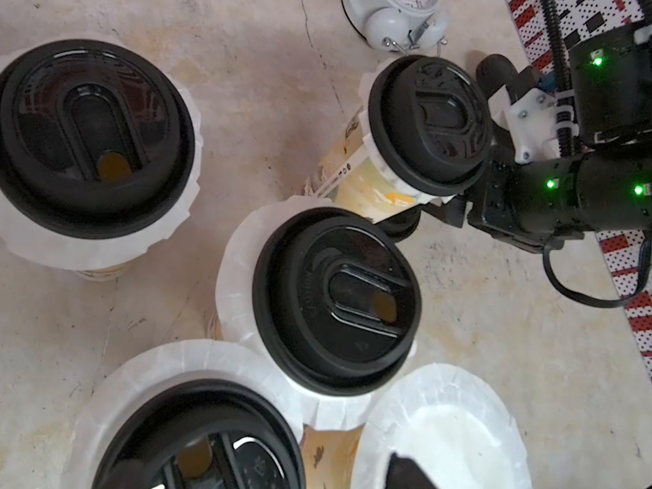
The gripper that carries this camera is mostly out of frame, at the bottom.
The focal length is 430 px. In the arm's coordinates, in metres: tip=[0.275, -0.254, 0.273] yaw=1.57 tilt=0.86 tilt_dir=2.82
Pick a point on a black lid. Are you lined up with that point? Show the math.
Black lid: pixel (87, 131)
Going straight down, the gripper lands at: (196, 448)
Offset right in the picture ≈ -0.053 m
Offset up in the picture ≈ 0.118 m
Picture right, in the arm's axes = (cos(yaw), sin(yaw)) = (cos(1.57), sin(1.57)) = (0.001, 1.000)
Picture up, in the arm's axes = (-sin(yaw), cos(yaw)) = (-1.000, 0.001)
Move = offset right × picture right + offset up × picture up = -0.053 × (0.001, 1.000) + 0.118 × (-1.000, 0.001) = (-0.118, -0.053) m
Goal = tip + move = (0.275, -0.254) + (-0.118, -0.053) = (0.157, -0.307) m
Distance to move = √((-0.118)² + (-0.053)²) = 0.129 m
Lined up (within 0.02 m)? 0.129 ≥ 0.02, so no
